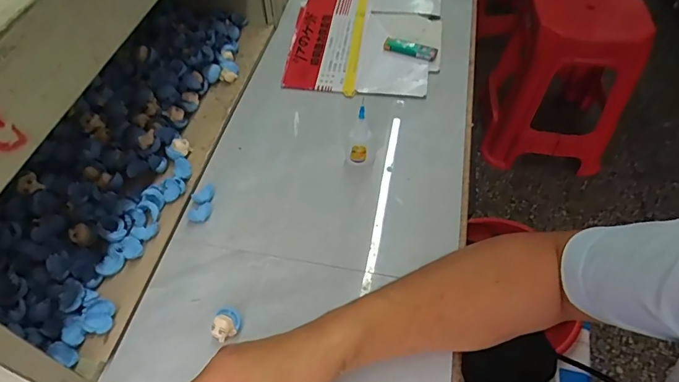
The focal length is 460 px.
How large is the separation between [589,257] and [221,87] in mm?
487

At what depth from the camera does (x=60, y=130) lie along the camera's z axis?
545 millimetres

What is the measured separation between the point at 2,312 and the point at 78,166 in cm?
17.8

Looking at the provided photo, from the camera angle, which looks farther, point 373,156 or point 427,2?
point 427,2

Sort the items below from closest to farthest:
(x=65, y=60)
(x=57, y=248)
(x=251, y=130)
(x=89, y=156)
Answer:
(x=65, y=60) → (x=57, y=248) → (x=89, y=156) → (x=251, y=130)

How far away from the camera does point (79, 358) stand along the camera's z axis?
0.414 meters

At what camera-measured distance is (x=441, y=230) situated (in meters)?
0.528

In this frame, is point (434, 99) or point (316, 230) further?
point (434, 99)

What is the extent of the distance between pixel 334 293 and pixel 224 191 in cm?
18.2

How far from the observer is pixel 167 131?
0.562m

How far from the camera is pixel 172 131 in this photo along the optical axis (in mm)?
560

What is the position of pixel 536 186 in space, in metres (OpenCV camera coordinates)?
(0.599, -0.012, 1.398)

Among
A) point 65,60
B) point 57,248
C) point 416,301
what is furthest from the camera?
point 57,248

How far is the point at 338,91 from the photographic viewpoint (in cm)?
64.0

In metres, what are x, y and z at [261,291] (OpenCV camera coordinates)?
(-0.079, 0.102, 0.469)

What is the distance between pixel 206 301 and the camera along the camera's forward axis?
1.511 feet

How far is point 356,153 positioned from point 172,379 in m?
0.304

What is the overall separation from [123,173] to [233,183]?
0.125 metres

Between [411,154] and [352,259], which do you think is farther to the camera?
[411,154]

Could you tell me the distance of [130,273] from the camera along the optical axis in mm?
464

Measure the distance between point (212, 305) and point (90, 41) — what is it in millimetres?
260

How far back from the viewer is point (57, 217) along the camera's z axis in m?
0.489

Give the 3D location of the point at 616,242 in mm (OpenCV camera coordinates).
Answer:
(227, 42, 376)
